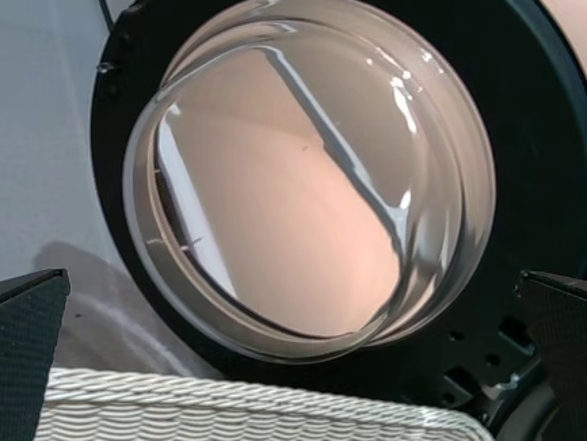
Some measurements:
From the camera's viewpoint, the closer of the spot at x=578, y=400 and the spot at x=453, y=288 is the spot at x=578, y=400.
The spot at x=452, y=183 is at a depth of 0.363 m.
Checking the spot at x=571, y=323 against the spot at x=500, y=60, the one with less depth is the spot at x=571, y=323.
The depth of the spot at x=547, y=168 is 0.349 m.
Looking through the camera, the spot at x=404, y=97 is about 0.351 m away.
